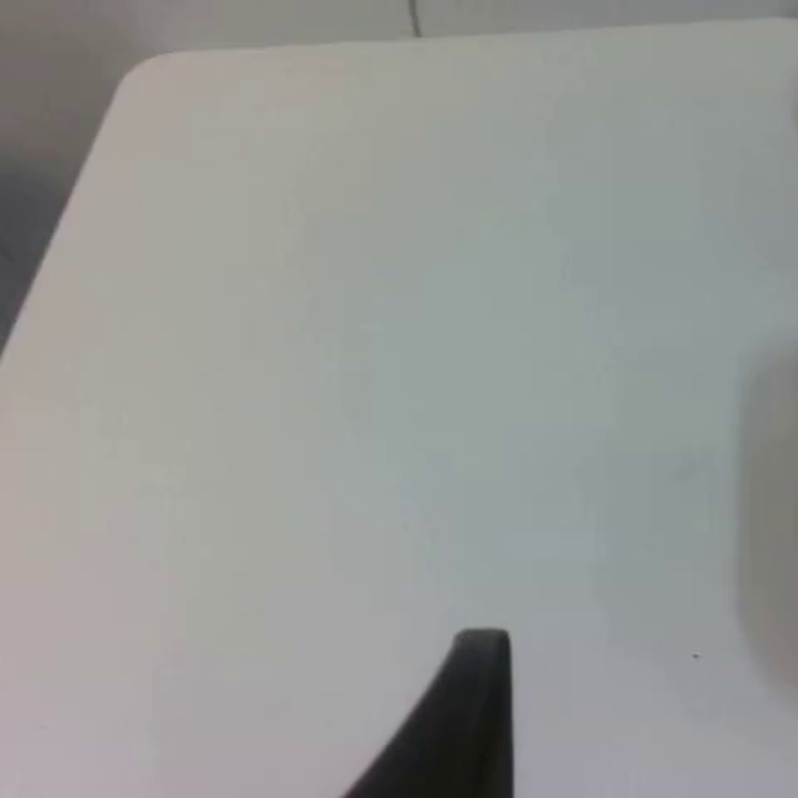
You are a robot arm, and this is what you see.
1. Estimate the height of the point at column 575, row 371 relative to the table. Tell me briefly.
Its height is 0.0 cm.
